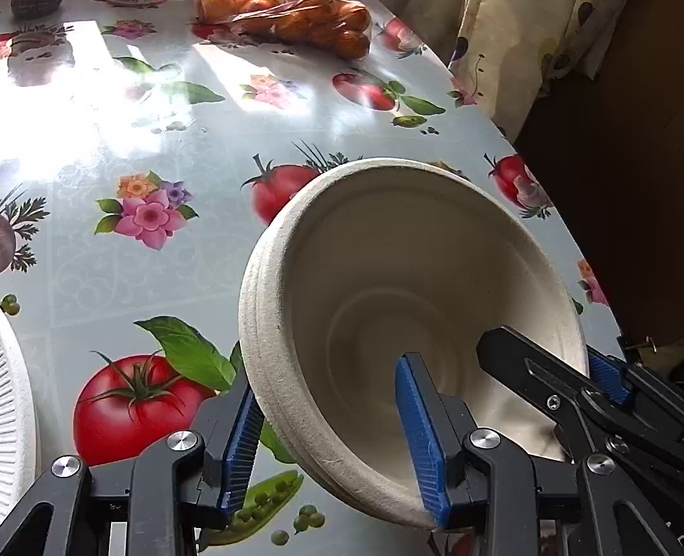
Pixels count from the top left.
Of the spot at (627, 154) and the spot at (355, 525), the more remote from the camera is the spot at (627, 154).
distance from the spot at (627, 154) to the spot at (355, 525) is roughly 39.0in
The real-world distance between the spot at (625, 401) and the spot at (627, 109) is approximately 36.7in.
The range from the camera to the spot at (627, 109) is 28.2in.
The straight-line distance between the spot at (288, 4) and the spot at (228, 56) is 3.6in.
Of the two, the spot at (288, 4) and the spot at (434, 394), the farther is the spot at (288, 4).
The spot at (625, 401) is at a depth of 5.3in.
The camera depth at the spot at (228, 56) is 12.8in.
